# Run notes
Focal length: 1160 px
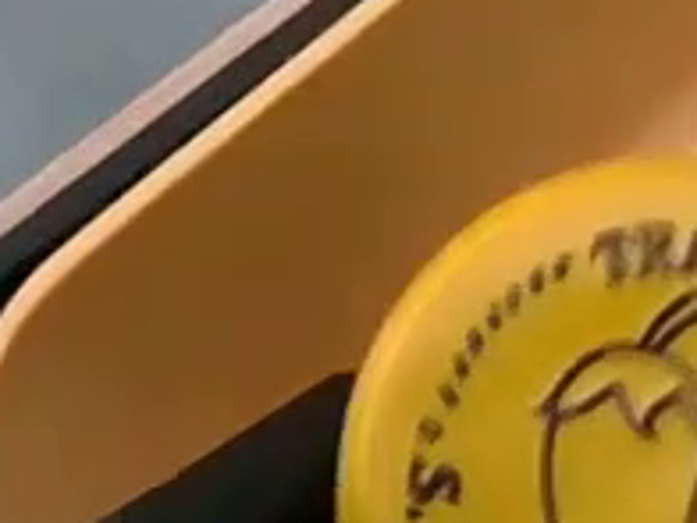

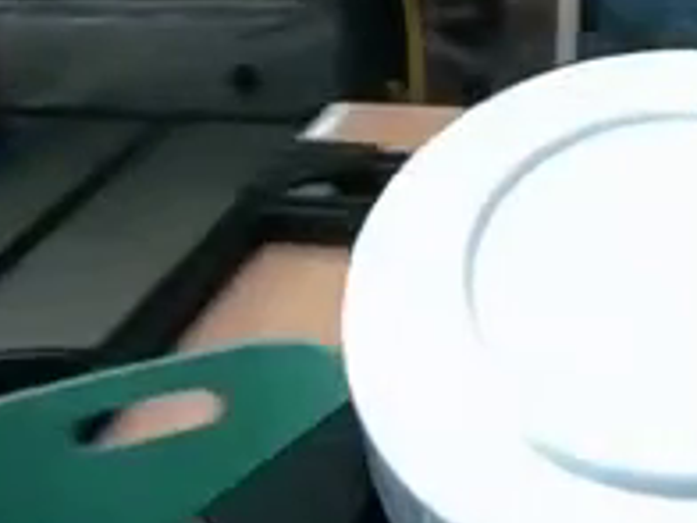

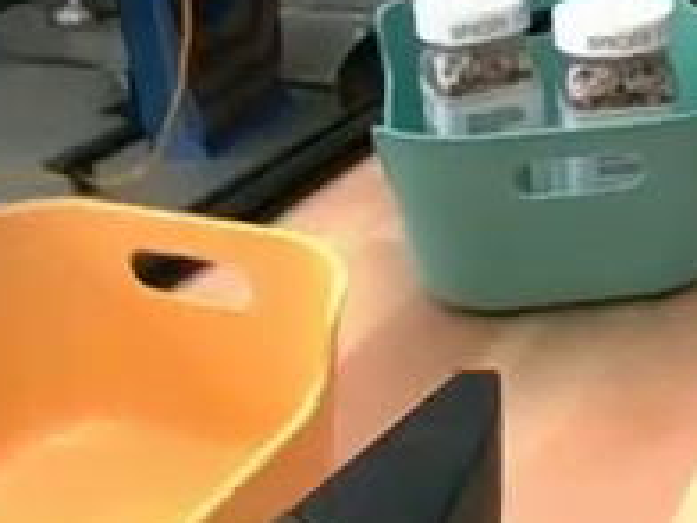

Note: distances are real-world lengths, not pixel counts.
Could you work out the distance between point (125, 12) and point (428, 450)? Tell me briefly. Roughly 291.8cm in a straight line.
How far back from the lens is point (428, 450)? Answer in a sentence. Its depth is about 8.7cm.
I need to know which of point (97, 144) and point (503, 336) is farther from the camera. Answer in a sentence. I think point (97, 144).
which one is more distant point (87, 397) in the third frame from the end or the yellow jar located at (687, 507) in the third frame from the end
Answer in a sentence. Point (87, 397) in the third frame from the end lies farther out.
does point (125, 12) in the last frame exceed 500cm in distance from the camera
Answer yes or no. no
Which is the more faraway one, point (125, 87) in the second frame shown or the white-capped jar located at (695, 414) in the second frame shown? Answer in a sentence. It would be point (125, 87) in the second frame shown.
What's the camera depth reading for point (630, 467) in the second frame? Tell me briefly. Looks like 6.4cm.
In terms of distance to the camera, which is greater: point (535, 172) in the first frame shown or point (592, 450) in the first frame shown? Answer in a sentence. I'd go with point (535, 172) in the first frame shown.
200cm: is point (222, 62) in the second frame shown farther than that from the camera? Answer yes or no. yes
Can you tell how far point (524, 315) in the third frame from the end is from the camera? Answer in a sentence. It's about 8.1cm away.
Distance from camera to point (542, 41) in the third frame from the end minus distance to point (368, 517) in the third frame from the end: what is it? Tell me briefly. Roughly 7.7cm.
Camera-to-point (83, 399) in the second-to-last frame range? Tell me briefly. Approximately 40.0cm.
